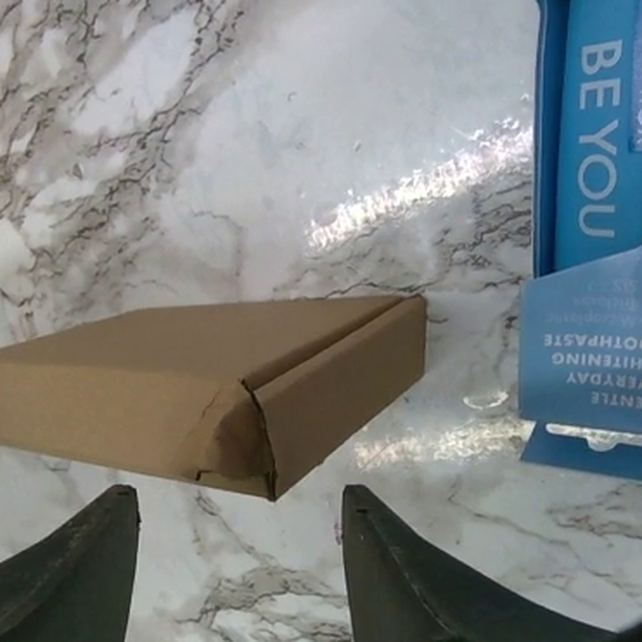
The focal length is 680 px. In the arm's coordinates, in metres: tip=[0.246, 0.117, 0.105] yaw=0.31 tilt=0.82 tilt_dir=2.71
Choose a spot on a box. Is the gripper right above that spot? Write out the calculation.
Box: at (236, 397)
Spot straight below the gripper: (259, 486)
Gap right in the image ≈ -0.002 m
Gap up in the image ≈ 0.022 m
Image right, in the arm's axes = (cos(yaw), sin(yaw)) = (cos(0.31), sin(0.31)) = (0.952, 0.305)
Image up, in the arm's axes = (-sin(yaw), cos(yaw)) = (-0.305, 0.952)
Move = gap right · image right + gap up · image up = -0.002 · (0.952, 0.305) + 0.022 · (-0.305, 0.952) = (-0.009, 0.020) m
New position = tip + move = (0.246, 0.117) + (-0.009, 0.020) = (0.237, 0.137) m
Distance to move = √((-0.009)² + 0.020²) = 0.022 m
Lined up (within 0.02 m)? 0.022 ≥ 0.02, so no
